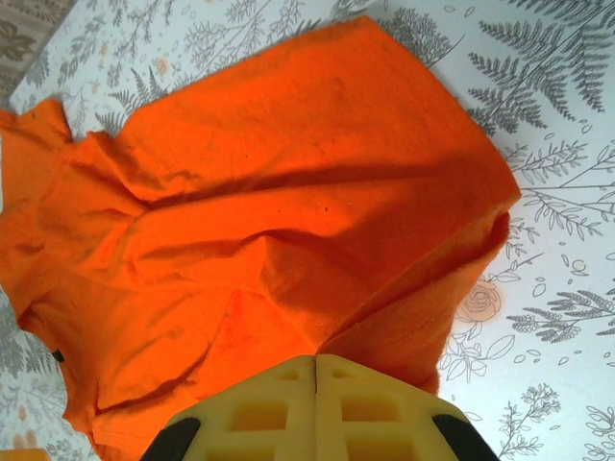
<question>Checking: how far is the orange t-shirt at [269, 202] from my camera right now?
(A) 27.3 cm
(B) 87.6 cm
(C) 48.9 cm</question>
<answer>A</answer>
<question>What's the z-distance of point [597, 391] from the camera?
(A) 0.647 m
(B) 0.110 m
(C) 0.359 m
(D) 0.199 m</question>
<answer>D</answer>
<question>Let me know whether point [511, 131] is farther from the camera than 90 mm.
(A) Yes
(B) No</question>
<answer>A</answer>
